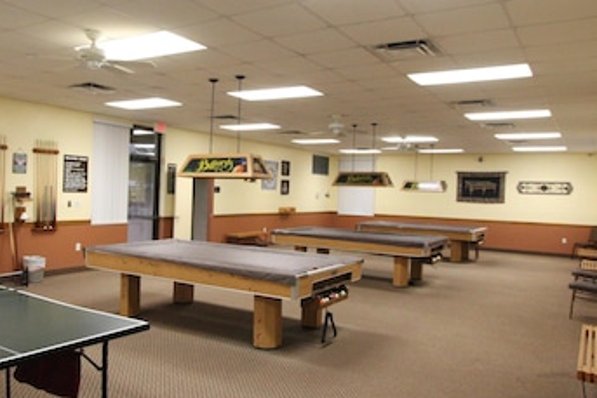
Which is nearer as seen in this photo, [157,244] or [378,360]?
[378,360]

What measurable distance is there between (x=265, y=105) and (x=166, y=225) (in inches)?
172

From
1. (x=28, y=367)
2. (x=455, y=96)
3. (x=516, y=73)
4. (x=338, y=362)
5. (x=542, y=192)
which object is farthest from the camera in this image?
(x=542, y=192)

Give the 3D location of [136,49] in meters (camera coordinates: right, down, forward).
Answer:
(-1.63, -1.49, 4.98)

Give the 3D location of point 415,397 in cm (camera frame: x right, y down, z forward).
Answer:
(91, 157, 401)

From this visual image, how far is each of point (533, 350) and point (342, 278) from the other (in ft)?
6.96

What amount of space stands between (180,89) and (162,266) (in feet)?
8.46

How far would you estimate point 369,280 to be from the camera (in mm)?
9193

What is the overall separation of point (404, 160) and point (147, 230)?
8.77 meters

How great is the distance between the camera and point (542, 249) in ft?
47.2

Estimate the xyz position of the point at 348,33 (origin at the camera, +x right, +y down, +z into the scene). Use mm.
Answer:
(415, -1394, 4292)

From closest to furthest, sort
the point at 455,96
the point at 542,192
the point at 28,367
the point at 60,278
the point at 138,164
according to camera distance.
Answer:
1. the point at 28,367
2. the point at 455,96
3. the point at 60,278
4. the point at 138,164
5. the point at 542,192

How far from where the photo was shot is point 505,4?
362cm

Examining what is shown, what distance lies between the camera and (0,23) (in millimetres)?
4190

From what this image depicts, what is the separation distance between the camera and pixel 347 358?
15.9 ft

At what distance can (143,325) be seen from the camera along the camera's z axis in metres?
2.98

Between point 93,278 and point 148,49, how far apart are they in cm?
478

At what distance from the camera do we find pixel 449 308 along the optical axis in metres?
7.22

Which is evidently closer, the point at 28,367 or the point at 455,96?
the point at 28,367

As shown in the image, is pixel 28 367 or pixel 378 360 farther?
pixel 378 360

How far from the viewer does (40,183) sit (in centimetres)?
818

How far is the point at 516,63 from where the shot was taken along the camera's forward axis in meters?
5.17

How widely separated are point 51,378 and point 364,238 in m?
6.79
